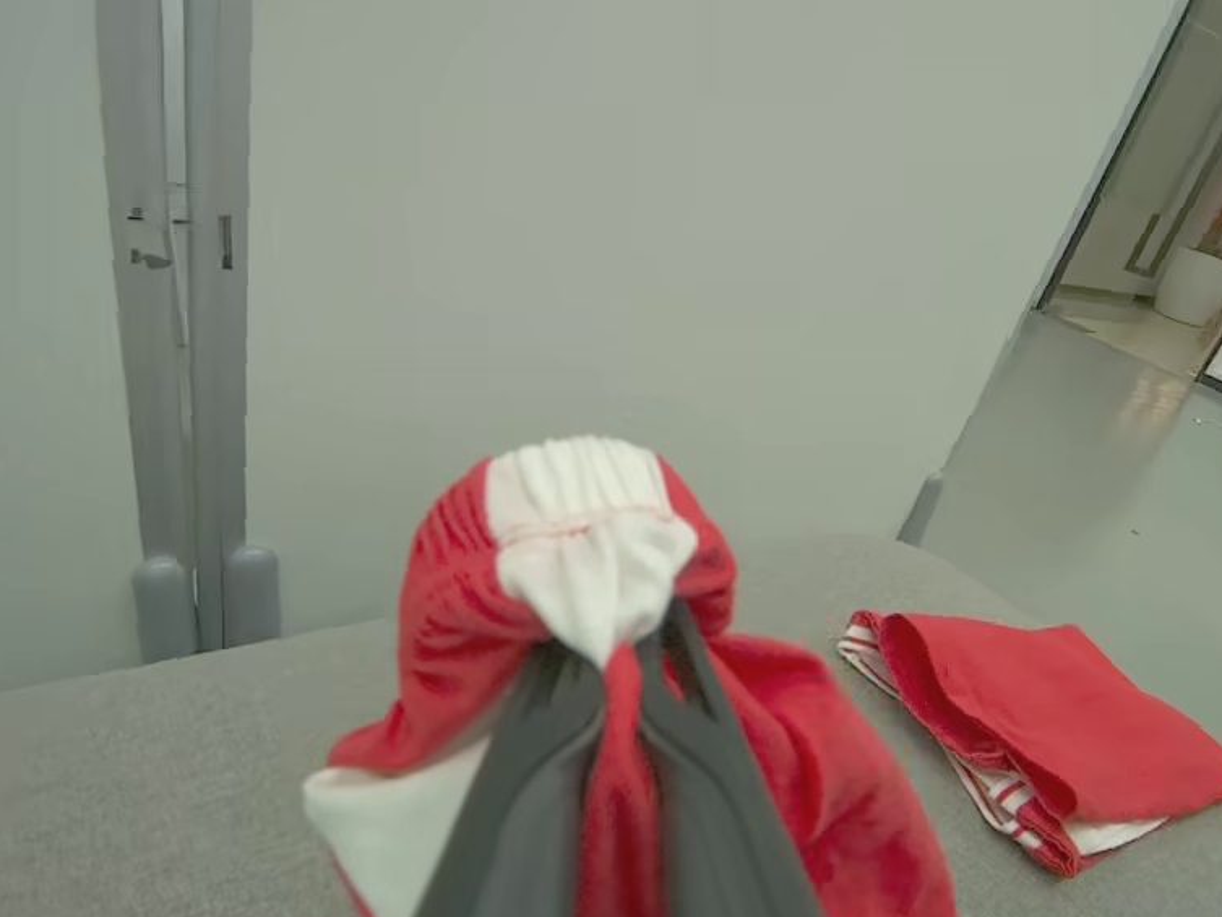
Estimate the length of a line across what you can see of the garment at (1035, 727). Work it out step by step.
True span ~ 16.9 cm
Edge pixels: (895, 615), (1158, 826)
Apparent span = sqrt((1158 - 895)**2 + (826 - 615)**2) = 337 px
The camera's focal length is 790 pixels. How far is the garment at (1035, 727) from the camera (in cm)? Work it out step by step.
Depth = focal length * true span / apparent span = 790 * 16.9 / 337 = 39.6 cm
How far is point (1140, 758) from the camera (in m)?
0.425
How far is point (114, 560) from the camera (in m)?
0.599
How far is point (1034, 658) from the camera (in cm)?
46.0
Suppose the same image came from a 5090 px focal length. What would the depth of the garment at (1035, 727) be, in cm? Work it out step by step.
Depth = focal length * true span / apparent span = 5090 * 16.9 / 337 = 255.3 cm
